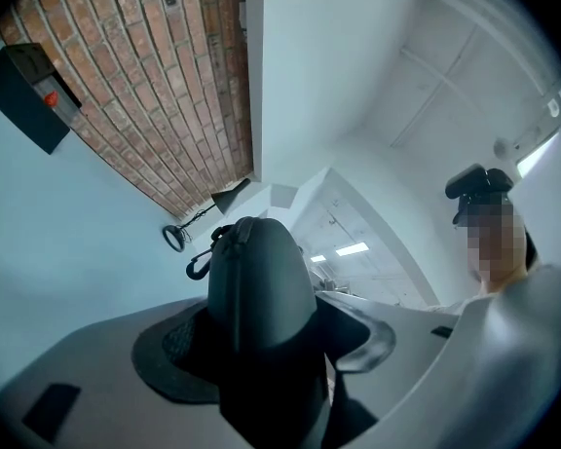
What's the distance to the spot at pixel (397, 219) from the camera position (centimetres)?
About 136.0 cm.
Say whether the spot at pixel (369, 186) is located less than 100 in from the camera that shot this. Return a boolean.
True
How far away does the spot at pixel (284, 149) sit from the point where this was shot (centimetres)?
About 100.9 cm.
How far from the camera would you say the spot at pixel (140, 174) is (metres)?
About 0.479 m.
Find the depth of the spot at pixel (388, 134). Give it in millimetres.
About 1542 mm.
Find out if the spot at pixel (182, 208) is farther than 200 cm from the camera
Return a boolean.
False
